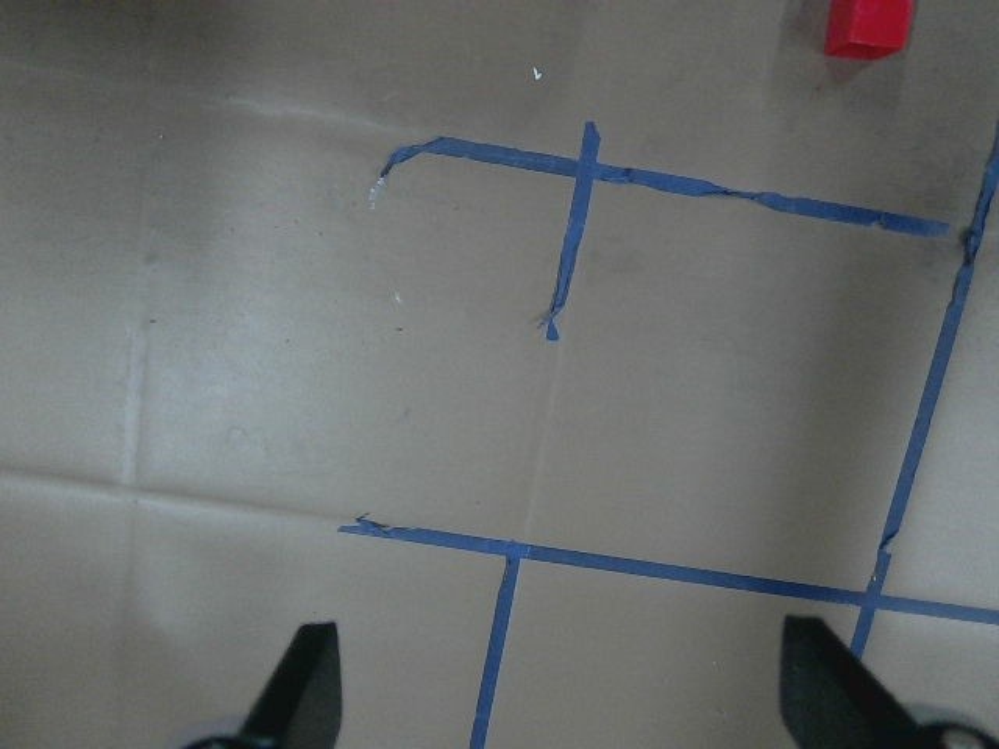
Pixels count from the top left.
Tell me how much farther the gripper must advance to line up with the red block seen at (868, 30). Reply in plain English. The axial distance from the jaws to the red block seen at (868, 30) is 24.5 centimeters.
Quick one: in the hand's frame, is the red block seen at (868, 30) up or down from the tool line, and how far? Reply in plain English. For the arm to point straight at the red block seen at (868, 30), its up/down shift in the gripper's own frame is 21.3 centimeters up.
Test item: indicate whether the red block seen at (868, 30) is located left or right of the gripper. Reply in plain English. Compared with the jaws, the red block seen at (868, 30) is off to the right.
